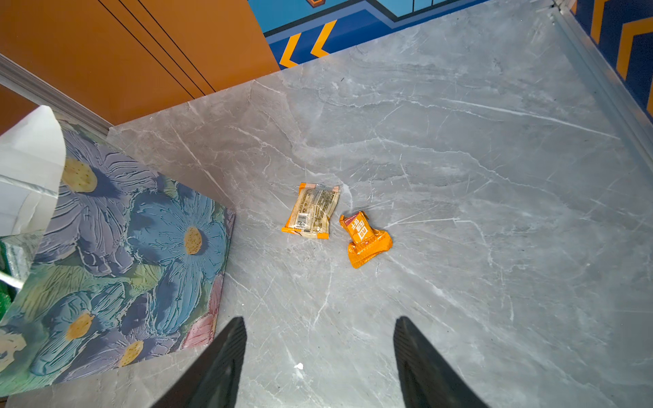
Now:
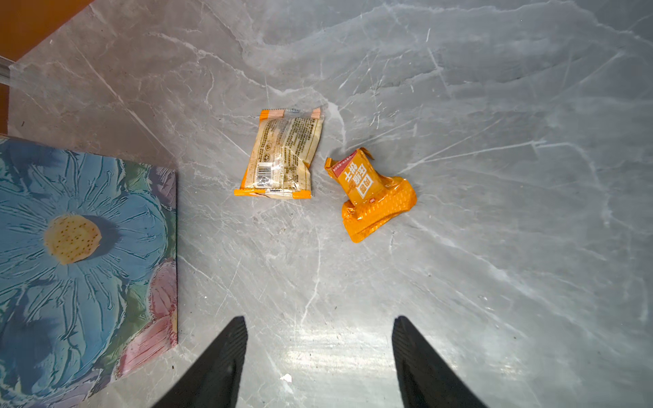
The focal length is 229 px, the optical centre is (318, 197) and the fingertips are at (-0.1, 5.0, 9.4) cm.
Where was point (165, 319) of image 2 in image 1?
[212, 317]
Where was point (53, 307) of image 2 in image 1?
[178, 278]
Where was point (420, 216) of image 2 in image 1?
[394, 255]
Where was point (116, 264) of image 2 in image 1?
[203, 263]
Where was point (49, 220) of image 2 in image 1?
[187, 227]
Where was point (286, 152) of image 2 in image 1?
[317, 208]
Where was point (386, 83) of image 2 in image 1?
[377, 178]
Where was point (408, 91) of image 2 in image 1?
[389, 184]
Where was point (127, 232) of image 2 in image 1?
[210, 245]
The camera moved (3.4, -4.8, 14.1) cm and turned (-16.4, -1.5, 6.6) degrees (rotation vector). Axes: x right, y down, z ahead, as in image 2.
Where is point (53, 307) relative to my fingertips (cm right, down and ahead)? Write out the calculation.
Match in image 1: (178, 278)
Lens distortion: small
Without the rotation = (178, 278) rotated by (16.4, 1.5, -6.6) degrees = (200, 223)
Disparity in x = 200 - 53 = 147 px
Pixels from centre = 200 - 318 = -118 px
Depth = (focal length * move right - pixels from centre * move ahead) / disparity = (229 * 3.4 - (-118) * 14.1) / 147 = (778.6 - (-1663.8)) / 147 = 2442.4 / 147 = 16.6 cm
Right of the camera ~ -19.2 cm
Down from the camera ~ 7.5 cm
From the fingertips = (right, down, depth) - fingertips = (-19.2, 7.5, 16.6) - (-0.1, 5.0, 9.4) = (-19.1, 2.5, 7.2) cm
Between the fingers? no
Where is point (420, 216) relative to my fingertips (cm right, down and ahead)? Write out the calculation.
Match in image 1: (394, 255)
Lens distortion: small, but non-square pixels can throw off triangulation
Depth by eye ~ 20.2 cm
Right of the camera = (x - centre x) * depth / focal length = (420 - 318) * 20.2 / 229 = 9.0 cm
Down from the camera = (y - centre y) * depth / focal length = (216 - 197) * 20.2 / 229 = 1.7 cm
From the fingertips = (right, down, depth) - fingertips = (9.0, 1.7, 20.2) - (-0.1, 5.0, 9.4) = (9.1, -3.3, 10.8) cm
Between the fingers? no
